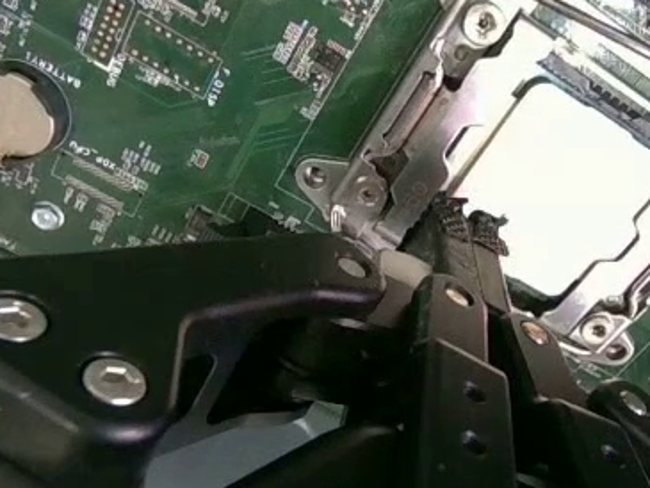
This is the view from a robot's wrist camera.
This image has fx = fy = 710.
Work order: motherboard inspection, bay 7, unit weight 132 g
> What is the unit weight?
132 g
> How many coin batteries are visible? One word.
One
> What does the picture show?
A black robotic gripper reaches toward a metal-framed CPU socket on a green circuit board.
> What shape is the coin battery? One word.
Round
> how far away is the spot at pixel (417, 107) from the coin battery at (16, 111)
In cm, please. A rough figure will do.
The distance is about 9 centimeters.
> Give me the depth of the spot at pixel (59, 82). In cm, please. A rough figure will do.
17 centimeters from the camera.
